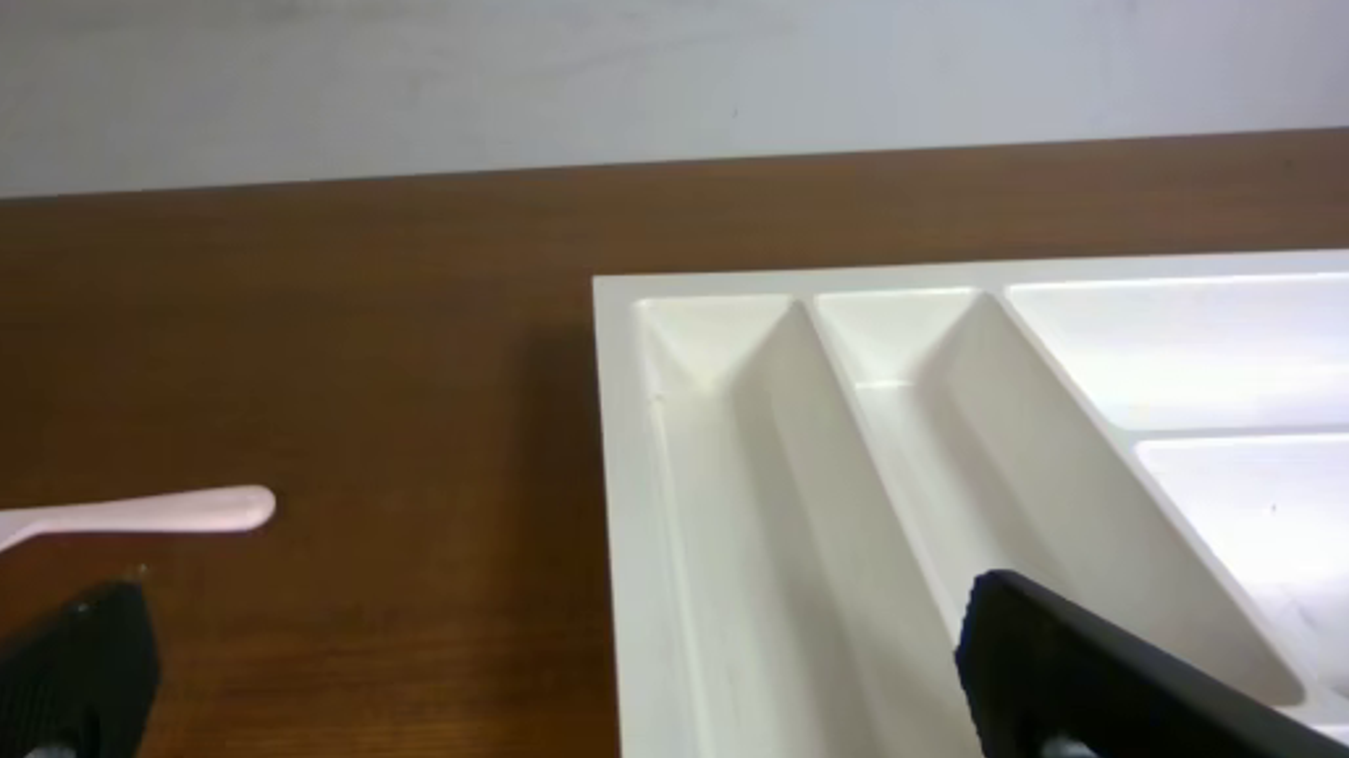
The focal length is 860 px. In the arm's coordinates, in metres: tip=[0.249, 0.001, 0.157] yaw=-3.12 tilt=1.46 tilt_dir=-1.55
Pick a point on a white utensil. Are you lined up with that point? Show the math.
White utensil: pixel (227, 510)
Going straight down, the gripper lands: below the image
Error right in the image ≈ -0.140 m
Error up in the image ≈ 0.183 m
Image right, in the arm's axes = (cos(yaw), sin(yaw)) = (cos(-3.12), sin(-3.12)) = (-1.000, -0.022)
Image up, in the arm's axes = (-sin(yaw), cos(yaw)) = (0.022, -1.000)
Move = error right × image right + error up × image up = -0.140 × (-1.000, -0.022) + 0.183 × (0.022, -1.000) = (0.144, -0.180) m
New position = tip + move = (0.249, 0.001) + (0.144, -0.180) = (0.393, -0.179) m
Length of the move = √(0.144² + (-0.180)²) = 0.231 m
Lined up (within 0.02 m)? 0.231 ≥ 0.02, so no
